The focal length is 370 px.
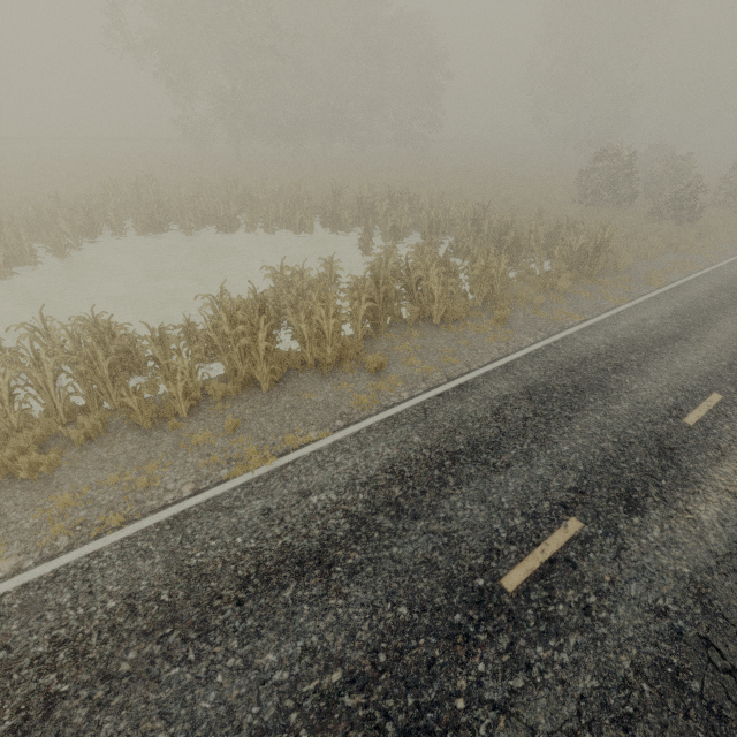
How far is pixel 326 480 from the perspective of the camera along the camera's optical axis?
20.5ft

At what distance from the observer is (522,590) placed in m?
4.89

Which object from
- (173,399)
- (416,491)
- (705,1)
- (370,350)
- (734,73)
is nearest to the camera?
(416,491)

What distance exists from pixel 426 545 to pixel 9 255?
17571 mm

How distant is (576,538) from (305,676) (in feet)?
13.6

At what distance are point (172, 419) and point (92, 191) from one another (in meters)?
21.2

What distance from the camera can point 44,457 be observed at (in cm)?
629

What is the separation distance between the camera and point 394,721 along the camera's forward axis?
150 inches

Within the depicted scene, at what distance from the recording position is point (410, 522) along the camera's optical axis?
5.62 metres

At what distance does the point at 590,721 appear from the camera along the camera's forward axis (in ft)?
12.7

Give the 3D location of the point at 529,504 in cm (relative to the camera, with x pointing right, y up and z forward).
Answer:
(259, -220, 595)

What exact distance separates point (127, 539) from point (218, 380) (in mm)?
3967

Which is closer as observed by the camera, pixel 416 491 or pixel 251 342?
pixel 416 491

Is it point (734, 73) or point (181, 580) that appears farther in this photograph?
point (734, 73)

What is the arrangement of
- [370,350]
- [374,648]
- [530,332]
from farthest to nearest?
1. [530,332]
2. [370,350]
3. [374,648]

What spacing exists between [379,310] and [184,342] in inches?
221

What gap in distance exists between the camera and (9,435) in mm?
6816

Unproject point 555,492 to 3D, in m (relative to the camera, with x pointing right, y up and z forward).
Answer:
(3.13, -2.07, 6.16)

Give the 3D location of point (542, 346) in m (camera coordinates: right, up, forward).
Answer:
(4.81, 0.62, 10.16)

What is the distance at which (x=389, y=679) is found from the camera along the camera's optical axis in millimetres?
4070

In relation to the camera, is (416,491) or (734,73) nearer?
(416,491)
